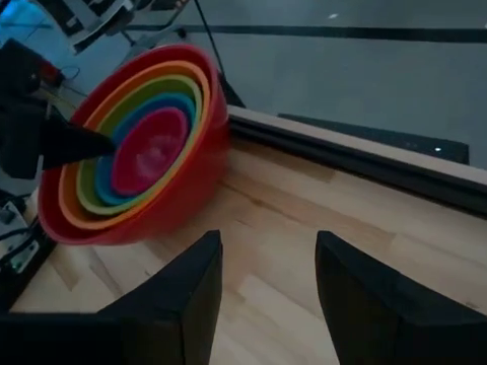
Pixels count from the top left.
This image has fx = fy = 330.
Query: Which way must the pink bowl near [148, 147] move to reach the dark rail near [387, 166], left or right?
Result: Right.
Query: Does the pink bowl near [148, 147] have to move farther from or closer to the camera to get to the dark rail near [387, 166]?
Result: Closer.
